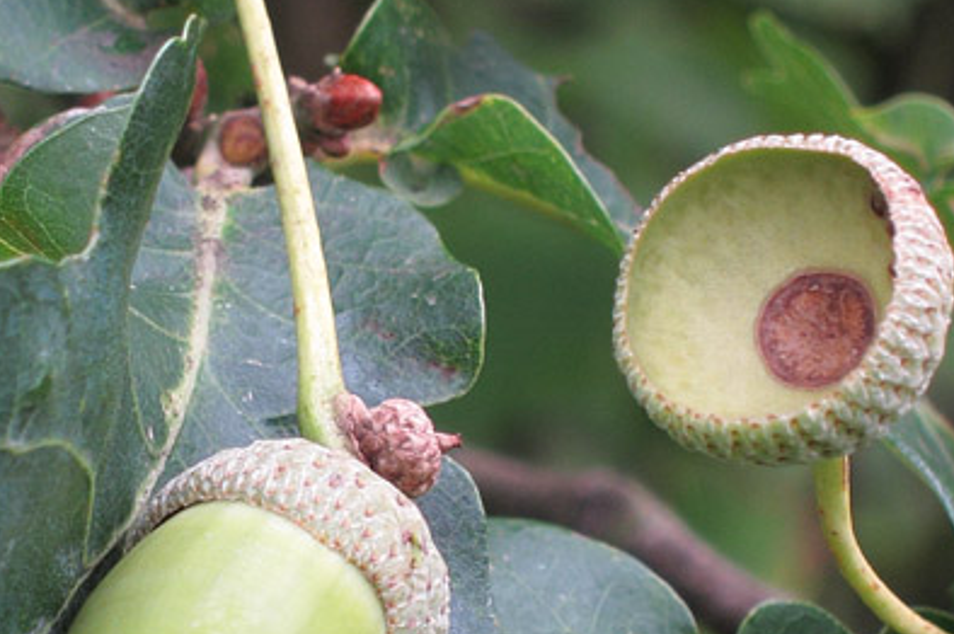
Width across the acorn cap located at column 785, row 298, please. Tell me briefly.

0.7 inches

